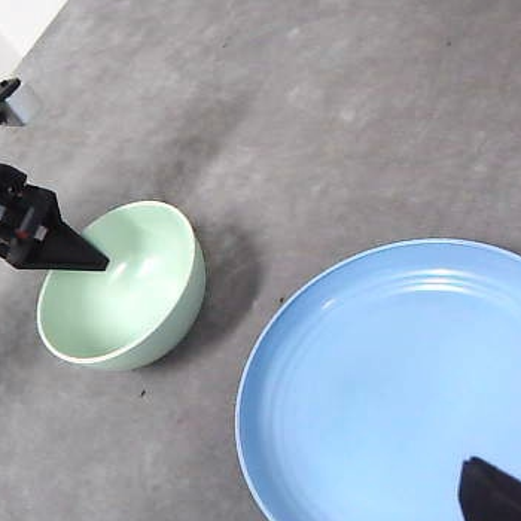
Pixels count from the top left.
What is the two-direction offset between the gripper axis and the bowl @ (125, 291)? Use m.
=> To center the bowl @ (125, 291) on the tool axis, the gripper moves 0.069 m to the left and 0.100 m down.
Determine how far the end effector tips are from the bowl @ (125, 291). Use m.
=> Looks like 0.420 m.
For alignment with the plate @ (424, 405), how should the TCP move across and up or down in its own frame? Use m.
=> Move 0.118 m to the right and 0.108 m down.
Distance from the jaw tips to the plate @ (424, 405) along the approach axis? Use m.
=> About 0.227 m along the axis.
